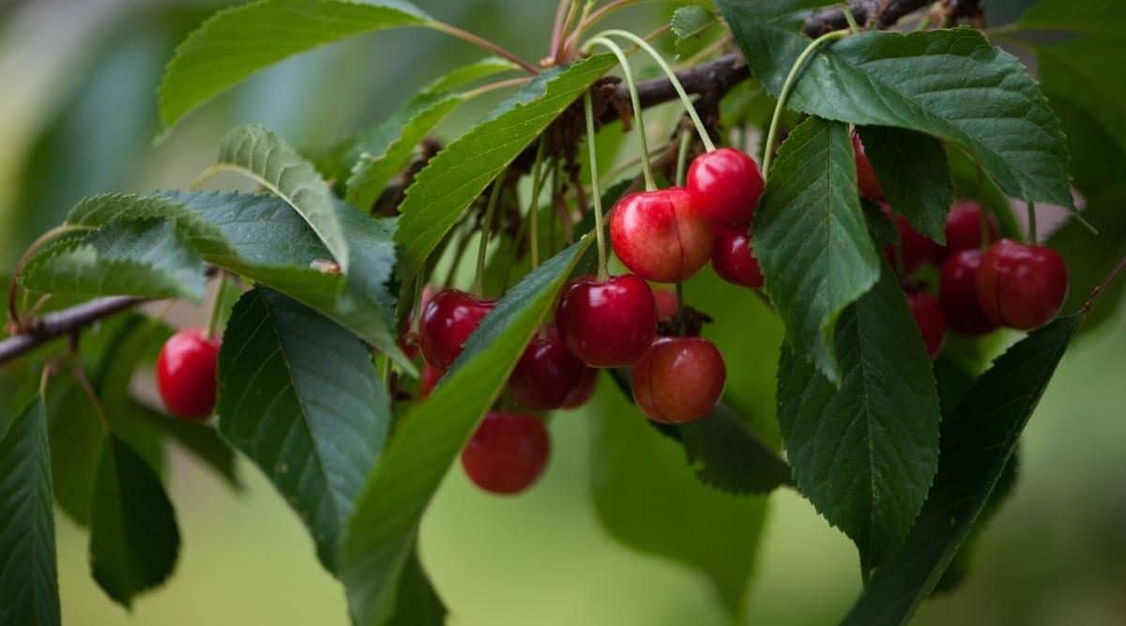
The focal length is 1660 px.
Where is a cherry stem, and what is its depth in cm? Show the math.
Pixel: (593, 184)
Endpoints: (586, 91), (602, 278)
Span in pixels = sqrt((602 - 586)^2 + (278 - 91)^2) = 188 px
True span ≈ 4.1 cm
Distance from the camera = focal length * true span / span in pixels = 1660 * 4.1 / 188 = 36.2 cm
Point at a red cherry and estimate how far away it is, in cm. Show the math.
Pixel: (661, 235)
Endpoints: (614, 210), (707, 259)
Span in pixels = sqrt((707 - 614)^2 + (259 - 210)^2) = 105 px
True span ≈ 2.2 cm
Distance from the camera = focal length * true span / span in pixels = 1660 * 2.2 / 105 = 34.8 cm
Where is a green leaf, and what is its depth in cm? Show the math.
Pixel: (866, 423)
Endpoints: (863, 570), (884, 264)
Span in pixels = sqrt((884 - 863)^2 + (570 - 264)^2) = 307 px
True span ≈ 6.4 cm
Distance from the camera = focal length * true span / span in pixels = 1660 * 6.4 / 307 = 34.6 cm
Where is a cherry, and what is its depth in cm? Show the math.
Pixel: (607, 320)
Endpoints: (555, 321), (655, 317)
Span in pixels = sqrt((655 - 555)^2 + (321 - 317)^2) = 100 px
True span ≈ 2.1 cm
Distance from the camera = focal length * true span / span in pixels = 1660 * 2.1 / 100 = 34.9 cm
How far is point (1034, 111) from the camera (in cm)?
33.8
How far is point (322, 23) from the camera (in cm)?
42.3
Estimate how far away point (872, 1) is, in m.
0.400
